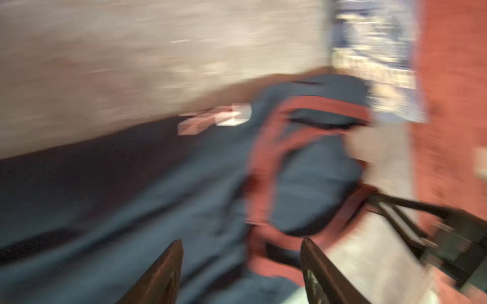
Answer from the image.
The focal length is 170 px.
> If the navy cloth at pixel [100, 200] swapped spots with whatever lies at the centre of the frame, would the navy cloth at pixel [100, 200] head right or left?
Right
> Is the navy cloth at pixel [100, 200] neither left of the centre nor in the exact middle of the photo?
No
